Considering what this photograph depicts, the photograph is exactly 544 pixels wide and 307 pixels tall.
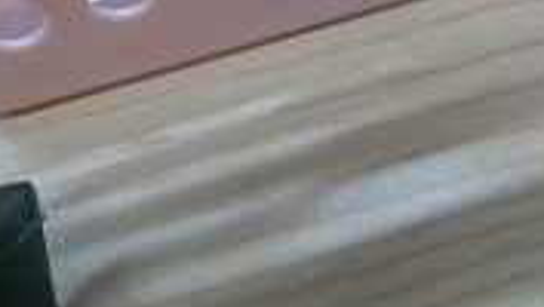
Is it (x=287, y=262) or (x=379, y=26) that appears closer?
(x=287, y=262)

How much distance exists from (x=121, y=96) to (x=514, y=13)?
7.0 cm

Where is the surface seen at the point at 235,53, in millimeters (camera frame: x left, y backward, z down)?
(6, -117, -17)

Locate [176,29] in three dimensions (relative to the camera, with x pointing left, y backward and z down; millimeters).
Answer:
(14, -105, -19)

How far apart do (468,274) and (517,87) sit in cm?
3.5

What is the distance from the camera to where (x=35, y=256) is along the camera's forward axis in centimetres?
8.2

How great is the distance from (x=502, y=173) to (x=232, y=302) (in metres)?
0.047

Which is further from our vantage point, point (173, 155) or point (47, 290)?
point (173, 155)

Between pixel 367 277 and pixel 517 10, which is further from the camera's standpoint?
pixel 517 10

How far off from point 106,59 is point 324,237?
0.043m

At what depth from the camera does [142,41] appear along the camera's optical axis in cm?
10.5

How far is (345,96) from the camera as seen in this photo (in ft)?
0.368

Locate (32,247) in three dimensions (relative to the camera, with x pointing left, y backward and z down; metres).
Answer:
(0.028, -0.081, 0.011)

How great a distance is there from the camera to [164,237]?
10.1 cm

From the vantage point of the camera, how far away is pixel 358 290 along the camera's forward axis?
96mm

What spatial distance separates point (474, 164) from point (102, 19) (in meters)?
0.060

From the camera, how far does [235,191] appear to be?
10.5 cm

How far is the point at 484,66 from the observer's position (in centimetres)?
11.4

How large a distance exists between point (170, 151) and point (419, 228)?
0.041 meters

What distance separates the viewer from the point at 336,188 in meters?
0.104

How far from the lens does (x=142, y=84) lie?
0.115 meters
